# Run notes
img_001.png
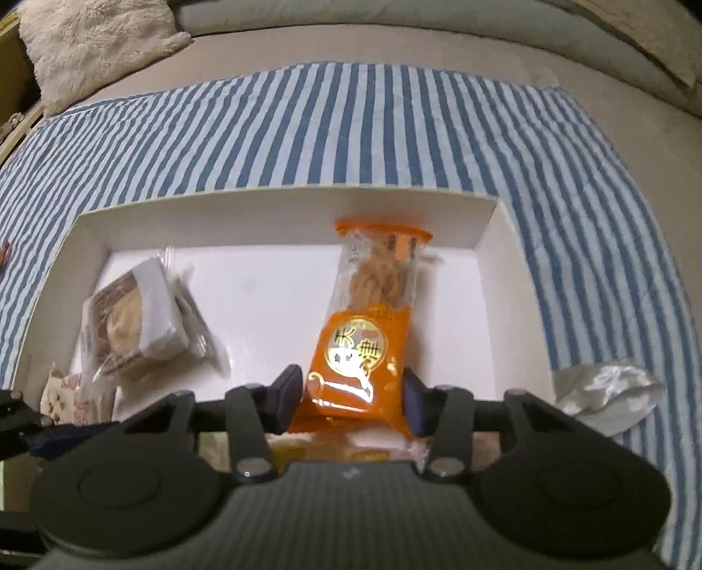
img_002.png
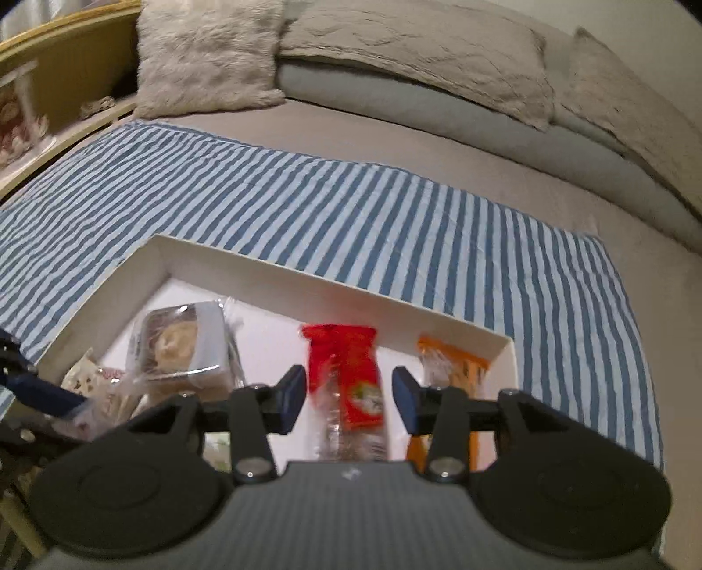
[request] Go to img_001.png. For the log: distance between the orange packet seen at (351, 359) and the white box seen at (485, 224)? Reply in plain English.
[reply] My estimate is 13.4 cm.
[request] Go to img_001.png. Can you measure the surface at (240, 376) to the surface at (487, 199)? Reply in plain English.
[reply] Estimated: 18.3 cm.
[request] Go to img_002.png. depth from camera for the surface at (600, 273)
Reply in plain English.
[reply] The surface at (600, 273) sits about 35.2 cm away.
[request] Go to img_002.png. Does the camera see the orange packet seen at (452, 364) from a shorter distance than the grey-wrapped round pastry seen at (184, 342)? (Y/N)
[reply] N
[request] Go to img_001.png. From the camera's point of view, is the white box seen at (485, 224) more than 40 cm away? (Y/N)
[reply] N
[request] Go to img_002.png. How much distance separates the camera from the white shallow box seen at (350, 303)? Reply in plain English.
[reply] It's roughly 20.5 cm from the lens.
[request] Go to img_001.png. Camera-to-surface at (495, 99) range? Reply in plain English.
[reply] 32.5 cm from the camera.
